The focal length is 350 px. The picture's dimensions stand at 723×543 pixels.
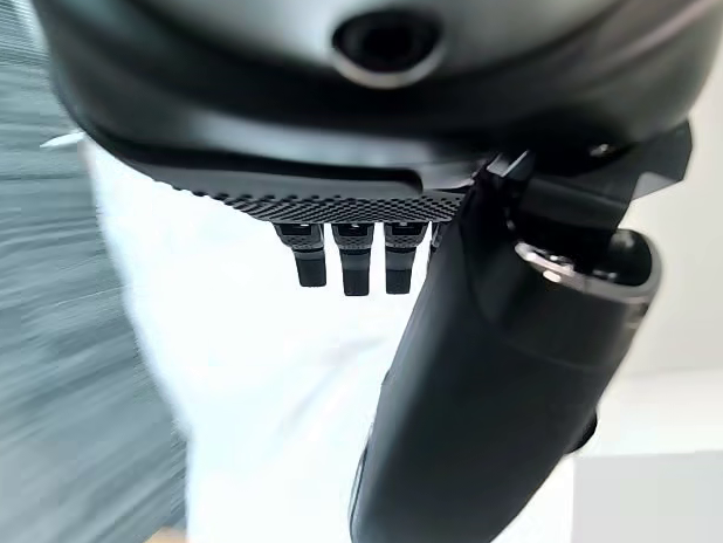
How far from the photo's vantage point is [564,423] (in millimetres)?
62

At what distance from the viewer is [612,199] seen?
54mm

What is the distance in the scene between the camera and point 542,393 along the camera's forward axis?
0.196 ft

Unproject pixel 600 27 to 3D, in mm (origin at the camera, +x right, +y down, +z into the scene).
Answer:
(26, -27, 39)

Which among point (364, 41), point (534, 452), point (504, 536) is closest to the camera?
point (364, 41)

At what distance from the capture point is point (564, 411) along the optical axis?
0.061 metres

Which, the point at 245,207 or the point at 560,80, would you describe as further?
the point at 245,207

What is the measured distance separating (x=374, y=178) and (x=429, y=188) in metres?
0.011

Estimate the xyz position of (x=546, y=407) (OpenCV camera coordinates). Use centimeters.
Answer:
(3.3, 2.4, 6.1)

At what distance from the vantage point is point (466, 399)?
0.064m

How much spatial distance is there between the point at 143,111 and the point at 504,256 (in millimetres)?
57

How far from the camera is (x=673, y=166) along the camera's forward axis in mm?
55

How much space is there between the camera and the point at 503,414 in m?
0.063

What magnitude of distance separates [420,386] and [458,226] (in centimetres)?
3.2

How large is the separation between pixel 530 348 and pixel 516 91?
38 millimetres

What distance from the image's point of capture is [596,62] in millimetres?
42

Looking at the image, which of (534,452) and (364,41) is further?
(534,452)

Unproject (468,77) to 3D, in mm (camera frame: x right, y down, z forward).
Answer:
(13, -24, 45)

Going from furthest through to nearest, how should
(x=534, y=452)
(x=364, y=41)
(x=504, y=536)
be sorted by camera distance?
1. (x=504, y=536)
2. (x=534, y=452)
3. (x=364, y=41)

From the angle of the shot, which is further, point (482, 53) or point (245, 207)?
point (245, 207)

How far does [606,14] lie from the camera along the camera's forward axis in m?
0.038

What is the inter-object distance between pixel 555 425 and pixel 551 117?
0.052 meters

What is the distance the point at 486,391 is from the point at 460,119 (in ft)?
0.148
